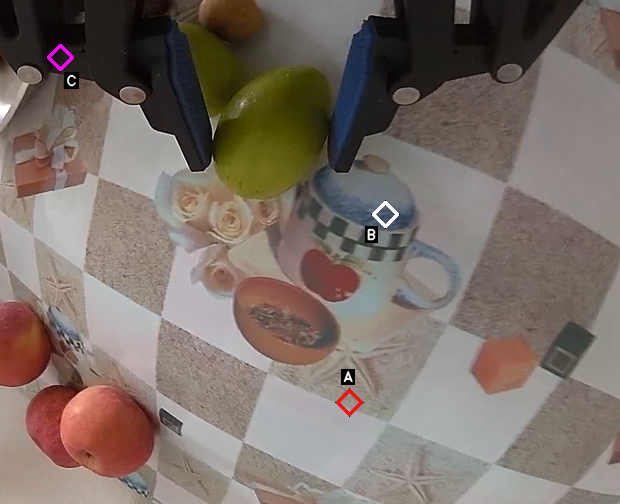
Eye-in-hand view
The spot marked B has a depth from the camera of 14 centimeters.
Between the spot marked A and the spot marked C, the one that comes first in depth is the spot marked C.
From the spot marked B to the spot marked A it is 9 centimeters.
